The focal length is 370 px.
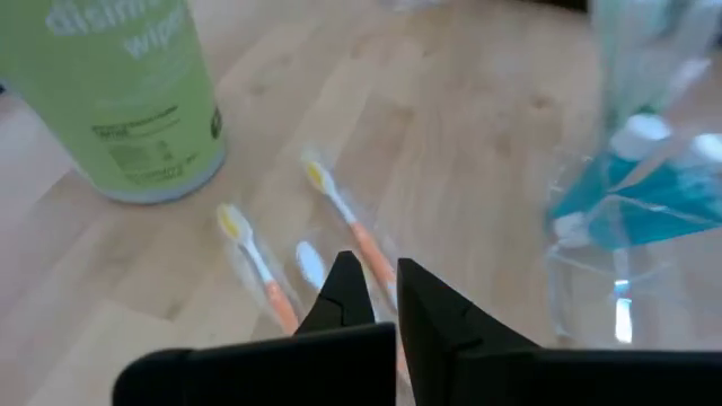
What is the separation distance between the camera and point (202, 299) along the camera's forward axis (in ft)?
0.791

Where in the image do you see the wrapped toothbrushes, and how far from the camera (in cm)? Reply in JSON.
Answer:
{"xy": [367, 246], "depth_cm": 27.3}

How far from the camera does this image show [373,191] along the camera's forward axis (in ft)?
0.992

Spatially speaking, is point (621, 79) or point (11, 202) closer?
point (621, 79)

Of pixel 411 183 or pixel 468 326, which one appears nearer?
pixel 468 326

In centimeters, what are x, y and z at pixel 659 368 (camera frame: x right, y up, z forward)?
(3.2, -1.7, 3.9)

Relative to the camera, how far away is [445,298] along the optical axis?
0.083m

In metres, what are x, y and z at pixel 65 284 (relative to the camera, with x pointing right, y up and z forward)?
(-0.197, -0.051, 0.238)

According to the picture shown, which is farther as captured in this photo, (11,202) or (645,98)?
(11,202)

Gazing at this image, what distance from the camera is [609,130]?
241 millimetres

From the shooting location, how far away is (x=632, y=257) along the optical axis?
287 mm

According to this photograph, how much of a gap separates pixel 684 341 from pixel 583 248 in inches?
3.38

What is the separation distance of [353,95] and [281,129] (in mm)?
84

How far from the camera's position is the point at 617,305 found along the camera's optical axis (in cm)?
26.4

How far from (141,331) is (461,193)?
25.3 cm

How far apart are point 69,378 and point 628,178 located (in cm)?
36.0

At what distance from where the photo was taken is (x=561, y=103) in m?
0.390

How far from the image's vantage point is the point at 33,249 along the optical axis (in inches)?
9.82
